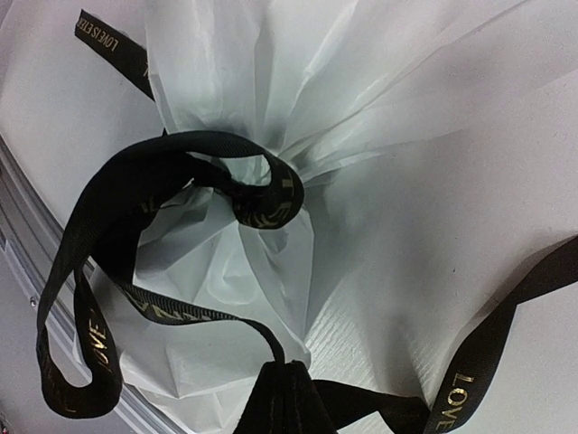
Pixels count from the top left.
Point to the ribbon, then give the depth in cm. (x=261, y=199), 10.2 cm
